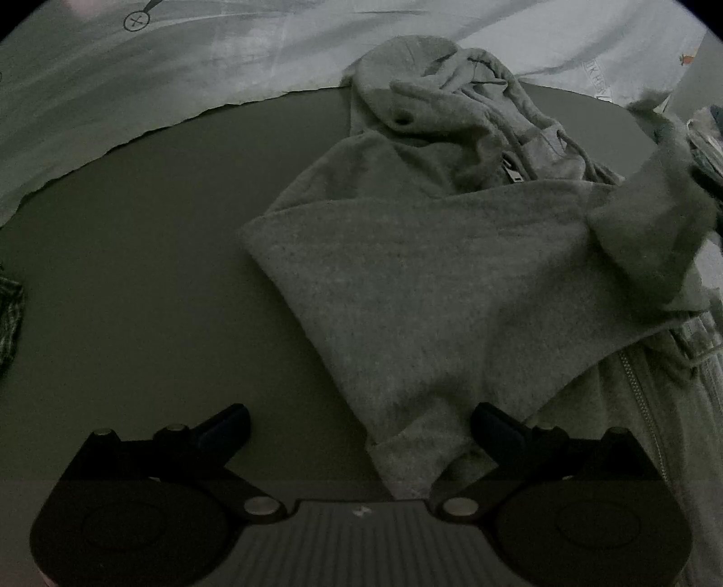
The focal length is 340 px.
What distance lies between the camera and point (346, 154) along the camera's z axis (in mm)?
187

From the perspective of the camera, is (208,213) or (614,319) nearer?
(614,319)

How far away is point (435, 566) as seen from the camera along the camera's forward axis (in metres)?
0.04

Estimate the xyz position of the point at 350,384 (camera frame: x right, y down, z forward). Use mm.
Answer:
(-4, 25, 140)

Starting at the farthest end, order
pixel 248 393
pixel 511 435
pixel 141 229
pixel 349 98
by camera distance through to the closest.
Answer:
1. pixel 349 98
2. pixel 141 229
3. pixel 248 393
4. pixel 511 435

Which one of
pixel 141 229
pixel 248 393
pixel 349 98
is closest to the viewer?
pixel 248 393

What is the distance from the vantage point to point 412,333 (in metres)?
0.15

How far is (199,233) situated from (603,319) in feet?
0.86

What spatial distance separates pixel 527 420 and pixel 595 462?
0.258 ft

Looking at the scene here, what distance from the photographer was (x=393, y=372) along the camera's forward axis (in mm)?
138

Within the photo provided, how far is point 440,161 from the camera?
0.696 feet

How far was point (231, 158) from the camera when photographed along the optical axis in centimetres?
24.3

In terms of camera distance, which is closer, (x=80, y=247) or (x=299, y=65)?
(x=80, y=247)

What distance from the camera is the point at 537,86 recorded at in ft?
1.21

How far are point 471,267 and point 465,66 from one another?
0.31 meters

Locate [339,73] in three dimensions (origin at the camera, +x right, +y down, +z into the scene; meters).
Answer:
(-0.024, -0.287, 0.304)

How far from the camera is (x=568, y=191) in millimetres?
196

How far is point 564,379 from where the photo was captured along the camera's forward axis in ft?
0.48

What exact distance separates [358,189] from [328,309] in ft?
0.27

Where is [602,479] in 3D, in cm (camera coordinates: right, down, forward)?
(6.0, 3.8, 6.0)

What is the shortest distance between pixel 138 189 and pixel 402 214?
0.23m

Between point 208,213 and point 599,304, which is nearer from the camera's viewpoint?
point 599,304

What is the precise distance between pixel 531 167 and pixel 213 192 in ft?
0.76
